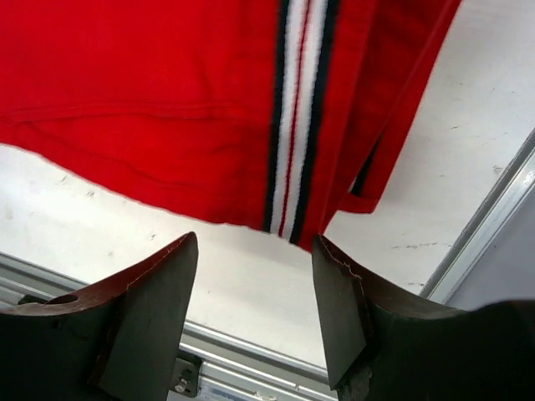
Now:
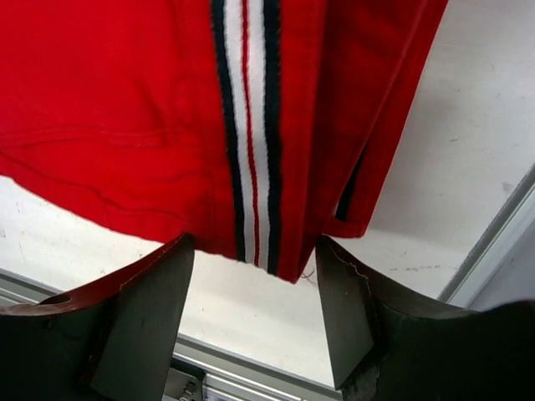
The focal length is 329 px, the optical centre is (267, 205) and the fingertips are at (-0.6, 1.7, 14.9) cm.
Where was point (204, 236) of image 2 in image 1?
[232, 209]
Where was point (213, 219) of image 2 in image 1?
[244, 190]
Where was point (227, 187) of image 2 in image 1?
[264, 159]
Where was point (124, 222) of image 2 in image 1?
[156, 195]
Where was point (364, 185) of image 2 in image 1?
[378, 164]
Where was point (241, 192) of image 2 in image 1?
[276, 163]
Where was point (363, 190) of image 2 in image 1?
[377, 168]
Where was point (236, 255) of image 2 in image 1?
[261, 225]
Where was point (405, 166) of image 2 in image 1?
[413, 149]
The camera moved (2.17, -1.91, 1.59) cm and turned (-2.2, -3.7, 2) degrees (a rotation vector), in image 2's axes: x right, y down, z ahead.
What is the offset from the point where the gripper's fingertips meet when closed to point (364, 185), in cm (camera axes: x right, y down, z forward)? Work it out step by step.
Same point in image 1: (378, 164)
Lens distortion: small
Without the rotation = (378, 164) rotated by (2.2, 3.7, -2) degrees = (401, 146)
Shift in y = 146 - 185 = -39 px
Pixels from centre = 146 - 205 = -59 px
Depth = (focal length * move down - pixels from centre * move ahead) / shift = (329 * (-1.91) - (-59) * 1.59) / (-39) = (-628.39 - (-93.81)) / (-39) = -534.58 / (-39) = 13.7 cm
Right of the camera = (x - centre x) * depth / focal length = (364 - 267) * 13.7 / 329 = 4.0 cm
Down from the camera = (y - centre y) * depth / focal length = (185 - 205) * 13.7 / 329 = -0.8 cm
From the fingertips = (right, down, depth) - fingertips = (4.0, -0.8, 13.7) - (-0.6, 1.7, 14.9) = (4.6, -2.5, -1.2) cm
Would closing now pinch that exact spot? no
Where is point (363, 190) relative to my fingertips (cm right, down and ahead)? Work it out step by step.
Same point in image 1: (377, 168)
Lens distortion: small
Without the rotation = (377, 168) rotated by (2.2, 3.7, -2) degrees = (400, 150)
Shift in y = 150 - 190 = -40 px
Pixels from centre = 150 - 205 = -55 px
Depth = (focal length * move down - pixels from centre * move ahead) / shift = (329 * (-1.91) - (-55) * 1.59) / (-40) = (-628.39 - (-87.45)) / (-40) = -540.94 / (-40) = 13.5 cm
Right of the camera = (x - centre x) * depth / focal length = (363 - 267) * 13.5 / 329 = 3.9 cm
Down from the camera = (y - centre y) * depth / focal length = (190 - 205) * 13.5 / 329 = -0.6 cm
From the fingertips = (right, down, depth) - fingertips = (3.9, -0.6, 13.5) - (-0.6, 1.7, 14.9) = (4.5, -2.3, -1.4) cm
Would closing now pinch that exact spot? no
